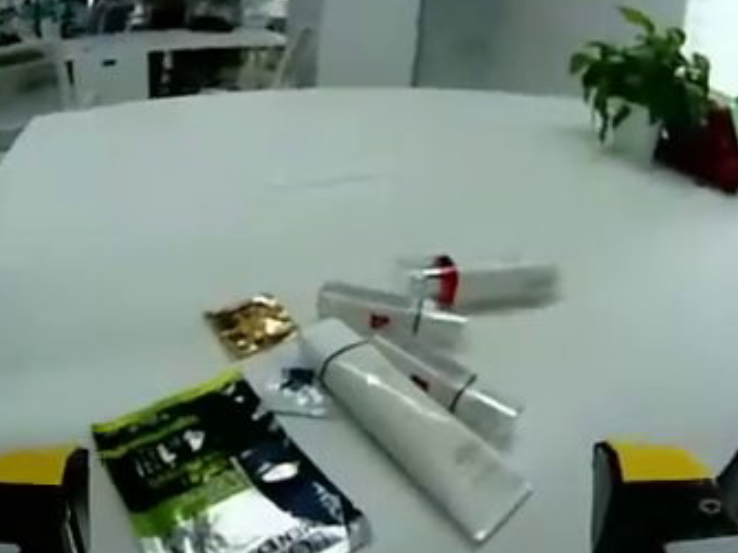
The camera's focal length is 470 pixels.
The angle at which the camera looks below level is 34°.
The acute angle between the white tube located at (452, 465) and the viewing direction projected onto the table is 49°.
